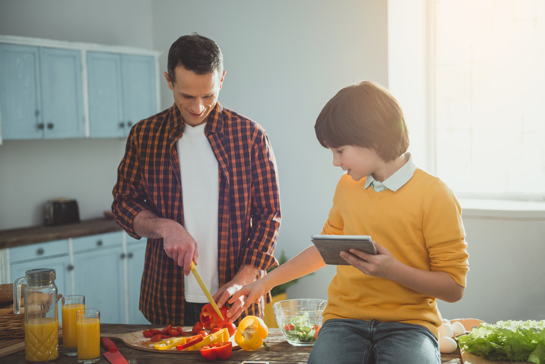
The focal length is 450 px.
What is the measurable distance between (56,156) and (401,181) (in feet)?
11.2

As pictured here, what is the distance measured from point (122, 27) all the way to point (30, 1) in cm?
81

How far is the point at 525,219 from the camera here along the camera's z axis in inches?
105

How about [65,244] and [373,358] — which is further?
[65,244]

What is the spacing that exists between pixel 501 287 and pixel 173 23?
3.54 metres

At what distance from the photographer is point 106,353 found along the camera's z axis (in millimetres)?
1315

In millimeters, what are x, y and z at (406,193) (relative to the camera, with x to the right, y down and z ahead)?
(362, 31, 1207)

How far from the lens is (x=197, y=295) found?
1724mm

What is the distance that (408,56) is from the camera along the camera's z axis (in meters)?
3.07

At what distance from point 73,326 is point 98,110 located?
2732mm

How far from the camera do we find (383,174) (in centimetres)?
126

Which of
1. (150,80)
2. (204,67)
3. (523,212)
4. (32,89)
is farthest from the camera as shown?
(150,80)

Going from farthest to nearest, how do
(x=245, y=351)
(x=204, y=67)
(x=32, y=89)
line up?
(x=32, y=89) → (x=204, y=67) → (x=245, y=351)

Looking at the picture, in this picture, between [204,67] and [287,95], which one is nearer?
[204,67]

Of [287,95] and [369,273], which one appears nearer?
[369,273]

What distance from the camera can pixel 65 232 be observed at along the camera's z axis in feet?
11.0

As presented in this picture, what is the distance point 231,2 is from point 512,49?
2.22m

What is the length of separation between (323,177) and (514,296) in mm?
1443

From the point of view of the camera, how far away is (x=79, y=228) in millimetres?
3467

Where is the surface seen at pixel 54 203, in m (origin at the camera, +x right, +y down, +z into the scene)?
(-1.78, 0.18, 3.63)

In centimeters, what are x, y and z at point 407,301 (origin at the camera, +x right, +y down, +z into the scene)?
(36, 32, 118)

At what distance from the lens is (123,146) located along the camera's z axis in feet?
14.1

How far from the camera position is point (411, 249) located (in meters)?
1.20
